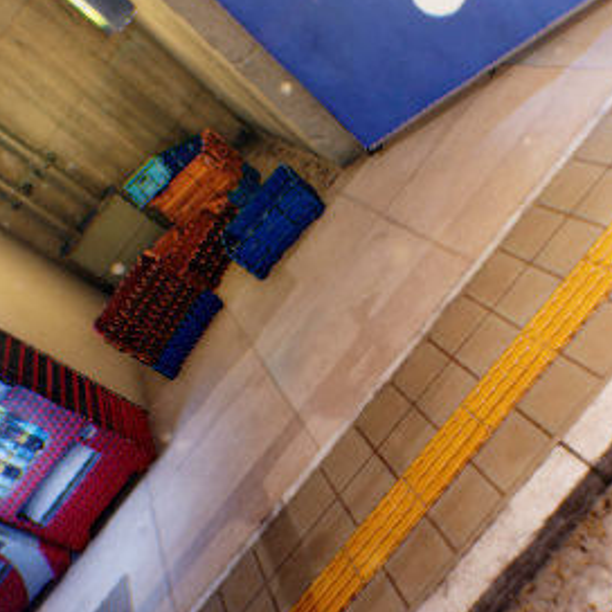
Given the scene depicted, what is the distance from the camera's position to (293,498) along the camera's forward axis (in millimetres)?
4448

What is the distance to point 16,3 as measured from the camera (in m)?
9.11

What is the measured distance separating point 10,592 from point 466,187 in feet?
16.8

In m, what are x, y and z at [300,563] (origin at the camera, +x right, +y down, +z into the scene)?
(-0.02, 1.49, 4.01)

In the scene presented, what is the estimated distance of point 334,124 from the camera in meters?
6.64

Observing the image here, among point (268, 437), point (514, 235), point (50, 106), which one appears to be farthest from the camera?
point (50, 106)

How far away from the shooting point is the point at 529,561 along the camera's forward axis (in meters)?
2.96

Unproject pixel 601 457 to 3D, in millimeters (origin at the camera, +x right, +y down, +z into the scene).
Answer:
(1269, 654, 2891)

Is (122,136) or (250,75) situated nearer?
(250,75)

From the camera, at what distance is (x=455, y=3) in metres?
5.27

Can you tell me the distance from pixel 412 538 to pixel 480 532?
1.39 ft

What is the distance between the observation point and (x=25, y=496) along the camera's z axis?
20.1 ft

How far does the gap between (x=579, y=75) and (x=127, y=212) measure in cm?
635

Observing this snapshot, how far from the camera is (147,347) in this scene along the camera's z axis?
7.05m

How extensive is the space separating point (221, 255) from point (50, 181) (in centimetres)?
317

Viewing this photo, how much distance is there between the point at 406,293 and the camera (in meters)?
4.85

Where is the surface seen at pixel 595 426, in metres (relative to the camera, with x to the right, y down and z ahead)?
(1.27, 0.53, 2.99)

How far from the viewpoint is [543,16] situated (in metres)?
5.16

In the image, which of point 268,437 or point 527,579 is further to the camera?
point 268,437

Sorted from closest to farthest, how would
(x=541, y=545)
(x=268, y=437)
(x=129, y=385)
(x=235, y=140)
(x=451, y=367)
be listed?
(x=541, y=545) < (x=451, y=367) < (x=268, y=437) < (x=129, y=385) < (x=235, y=140)

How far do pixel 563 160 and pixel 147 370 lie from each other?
16.9ft

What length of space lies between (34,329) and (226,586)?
11.9 feet

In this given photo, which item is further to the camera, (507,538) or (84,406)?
(84,406)
